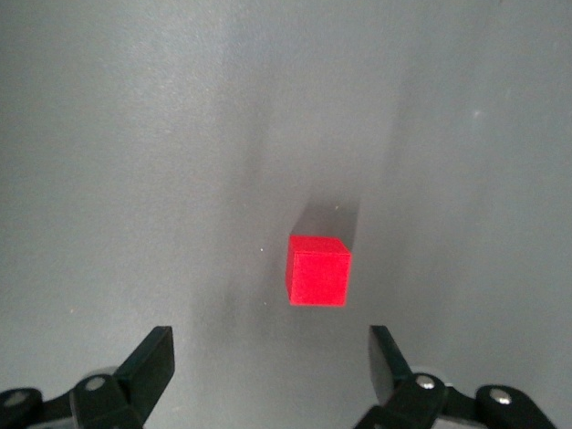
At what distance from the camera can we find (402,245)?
25.4 cm

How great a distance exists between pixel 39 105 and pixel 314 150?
0.169 metres

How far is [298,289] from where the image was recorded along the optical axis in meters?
0.210

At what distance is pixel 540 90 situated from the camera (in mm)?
239

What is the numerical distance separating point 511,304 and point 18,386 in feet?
1.219

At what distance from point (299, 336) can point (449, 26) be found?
234 mm

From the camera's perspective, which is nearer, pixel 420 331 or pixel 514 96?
pixel 514 96

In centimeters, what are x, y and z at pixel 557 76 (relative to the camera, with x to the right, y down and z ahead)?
(18.5, -9.4, 23.8)

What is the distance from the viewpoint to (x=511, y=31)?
0.228 m

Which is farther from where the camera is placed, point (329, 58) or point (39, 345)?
point (39, 345)

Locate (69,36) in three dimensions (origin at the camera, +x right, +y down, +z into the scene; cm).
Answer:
(-12.5, -10.4, 20.4)

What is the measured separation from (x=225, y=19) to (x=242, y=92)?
0.043 m

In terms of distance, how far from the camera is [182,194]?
23.0cm

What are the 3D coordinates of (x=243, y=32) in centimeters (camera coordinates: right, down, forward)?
(-2.6, -11.0, 21.2)

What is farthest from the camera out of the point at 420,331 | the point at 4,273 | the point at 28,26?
the point at 420,331

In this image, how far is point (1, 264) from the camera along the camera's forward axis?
0.228 meters

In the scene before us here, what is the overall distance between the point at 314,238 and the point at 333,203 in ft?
0.091

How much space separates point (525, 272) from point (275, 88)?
0.233 meters

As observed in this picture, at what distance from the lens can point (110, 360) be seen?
25.1 cm

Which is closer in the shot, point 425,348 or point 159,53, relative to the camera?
point 159,53

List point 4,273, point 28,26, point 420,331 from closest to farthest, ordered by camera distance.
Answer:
point 28,26 < point 4,273 < point 420,331

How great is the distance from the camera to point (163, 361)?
141 millimetres

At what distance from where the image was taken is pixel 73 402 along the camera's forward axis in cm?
9.8
